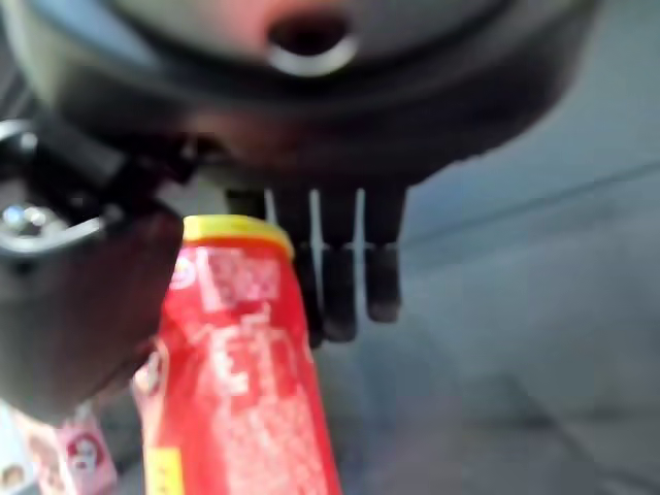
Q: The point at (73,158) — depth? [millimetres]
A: Roughly 55 millimetres.
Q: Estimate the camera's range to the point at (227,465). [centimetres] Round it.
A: Roughly 8 centimetres.
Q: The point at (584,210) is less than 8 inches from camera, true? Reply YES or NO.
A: NO.
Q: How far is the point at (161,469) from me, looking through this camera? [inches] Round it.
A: Roughly 3 inches.
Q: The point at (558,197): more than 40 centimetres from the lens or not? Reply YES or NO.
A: NO.
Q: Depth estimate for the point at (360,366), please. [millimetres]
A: Roughly 385 millimetres.
